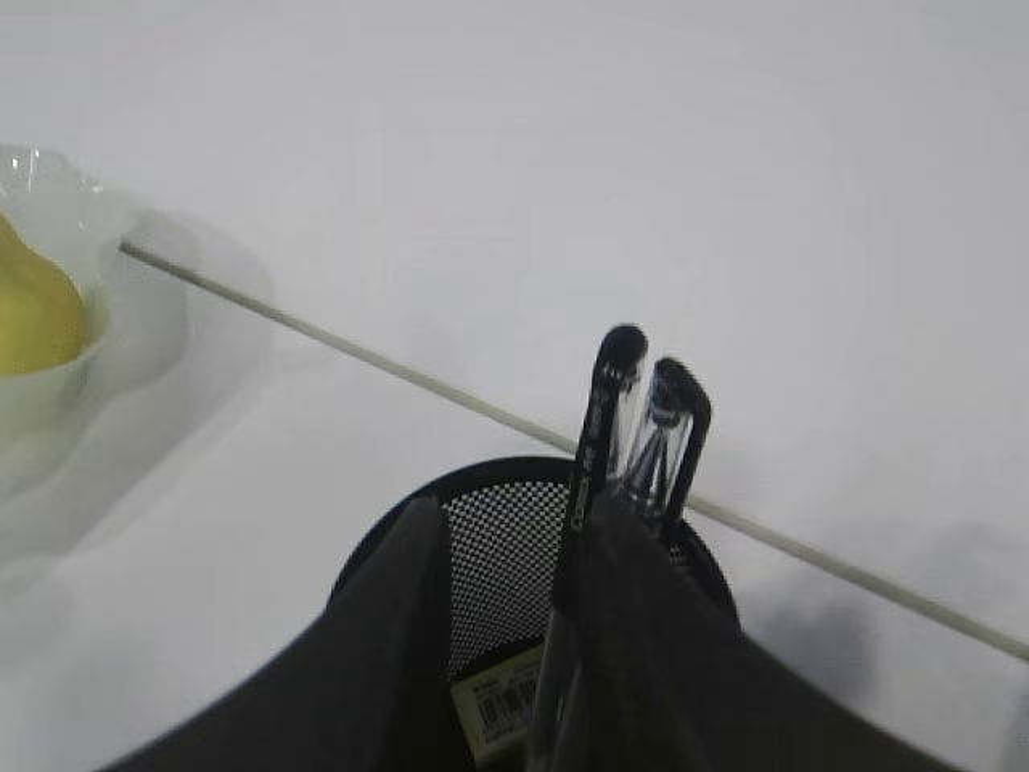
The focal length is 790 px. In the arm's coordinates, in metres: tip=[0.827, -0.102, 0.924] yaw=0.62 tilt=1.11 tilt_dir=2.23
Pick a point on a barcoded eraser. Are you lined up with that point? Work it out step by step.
Barcoded eraser: at (505, 702)
Going straight down, the gripper lands at: (537, 711)
Error right in the image ≈ -0.008 m
Error up in the image ≈ 0.002 m
Image right, in the arm's axes = (cos(yaw), sin(yaw)) = (cos(0.62), sin(0.62)) = (0.814, 0.581)
Image up, in the arm's axes = (-sin(yaw), cos(yaw)) = (-0.581, 0.814)
Move = error right × image right + error up × image up = -0.008 × (0.814, 0.581) + 0.002 × (-0.581, 0.814) = (-0.008, -0.003) m
Target = tip + move = (0.827, -0.102) + (-0.008, -0.003) = (0.819, -0.105) m
Length of the move = √((-0.008)² + (-0.003)²) = 0.009 m
Lined up (within 0.02 m)? 0.009 < 0.02, so yes
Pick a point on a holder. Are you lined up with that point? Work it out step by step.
Holder: at (483, 470)
Going straight down, the gripper lands at: (537, 711)
Error right in the image ≈ -0.009 m
Error up in the image ≈ 0.036 m
Image right, in the arm's axes = (cos(yaw), sin(yaw)) = (cos(0.62), sin(0.62)) = (0.814, 0.581)
Image up, in the arm's axes = (-sin(yaw), cos(yaw)) = (-0.581, 0.814)
Move = error right × image right + error up × image up = -0.009 × (0.814, 0.581) + 0.036 × (-0.581, 0.814) = (-0.028, 0.024) m
Target = tip + move = (0.827, -0.102) + (-0.028, 0.024) = (0.799, -0.078) m
Length of the move = √((-0.028)² + 0.024²) = 0.037 m
Lined up (within 0.02 m)? 0.037 ≥ 0.02, so no
